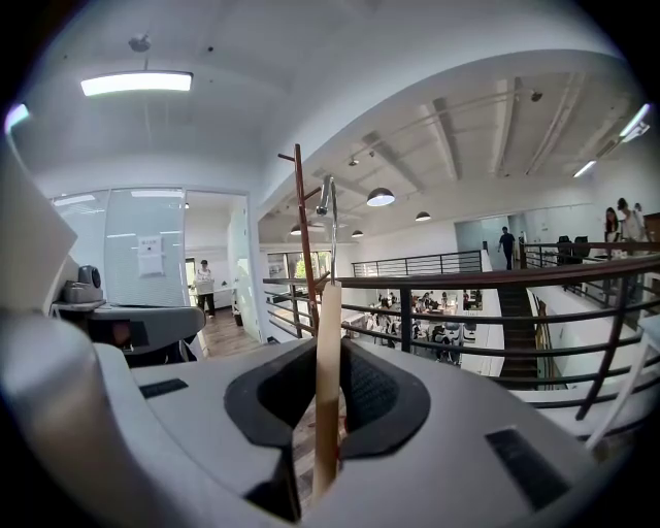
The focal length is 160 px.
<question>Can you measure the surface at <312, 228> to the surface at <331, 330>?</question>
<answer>~583cm</answer>
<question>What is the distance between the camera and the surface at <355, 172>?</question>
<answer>~405cm</answer>
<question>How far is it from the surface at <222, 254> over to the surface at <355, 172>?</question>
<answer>~469cm</answer>
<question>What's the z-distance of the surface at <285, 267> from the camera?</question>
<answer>~626cm</answer>
